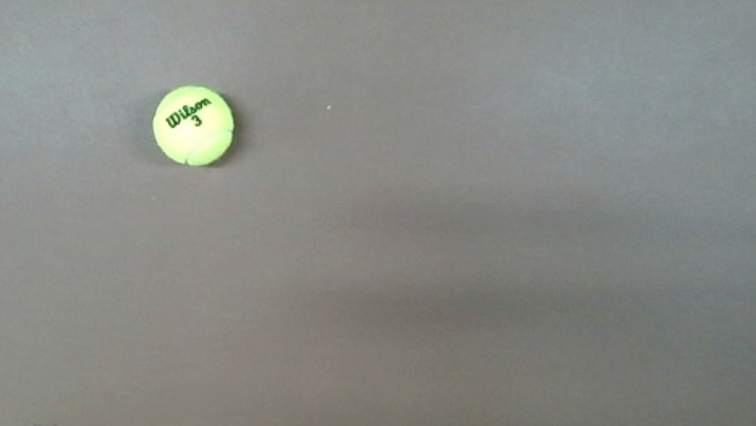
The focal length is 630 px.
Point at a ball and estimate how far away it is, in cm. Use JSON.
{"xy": [193, 125], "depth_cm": 52.6}
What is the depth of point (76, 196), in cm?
59.2
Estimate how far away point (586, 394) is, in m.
0.631
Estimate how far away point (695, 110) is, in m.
0.592
